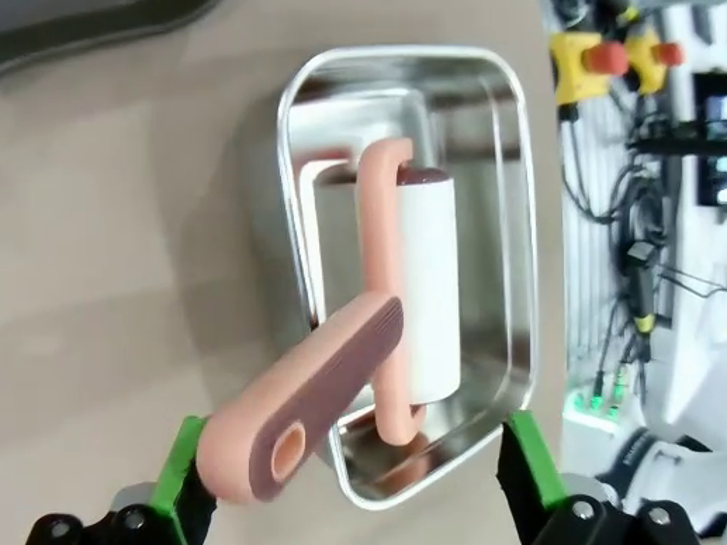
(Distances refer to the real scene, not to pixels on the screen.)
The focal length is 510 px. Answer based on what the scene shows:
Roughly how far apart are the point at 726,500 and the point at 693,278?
0.528 m

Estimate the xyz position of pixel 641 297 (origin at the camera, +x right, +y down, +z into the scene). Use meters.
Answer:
(0.433, 0.037, 0.713)

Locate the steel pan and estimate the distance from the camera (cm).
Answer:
(522, 221), 23.8 cm

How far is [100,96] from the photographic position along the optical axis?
0.549ft

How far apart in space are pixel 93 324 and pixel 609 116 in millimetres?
699

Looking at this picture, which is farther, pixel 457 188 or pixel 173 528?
pixel 457 188

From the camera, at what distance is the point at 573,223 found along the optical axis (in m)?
0.624

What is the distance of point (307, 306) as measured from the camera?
6.62 inches

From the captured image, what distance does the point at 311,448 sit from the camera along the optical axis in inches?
5.05

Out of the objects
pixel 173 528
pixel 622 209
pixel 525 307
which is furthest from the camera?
pixel 622 209

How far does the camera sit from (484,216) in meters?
0.255

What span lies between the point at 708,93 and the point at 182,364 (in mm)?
960

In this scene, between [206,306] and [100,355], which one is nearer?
[100,355]

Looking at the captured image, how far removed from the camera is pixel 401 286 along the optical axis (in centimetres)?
20.4

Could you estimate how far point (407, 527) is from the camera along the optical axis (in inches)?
12.03

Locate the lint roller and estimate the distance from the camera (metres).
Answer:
(397,292), 0.200 metres

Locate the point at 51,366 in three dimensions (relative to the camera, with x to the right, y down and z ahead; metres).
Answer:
(-0.120, 0.036, 0.169)

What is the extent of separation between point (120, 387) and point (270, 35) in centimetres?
16.1

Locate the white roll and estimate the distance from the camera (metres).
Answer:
(425, 278), 0.214 metres

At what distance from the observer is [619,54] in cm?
46.5

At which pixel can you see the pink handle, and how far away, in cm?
[303,406], 12.5 cm
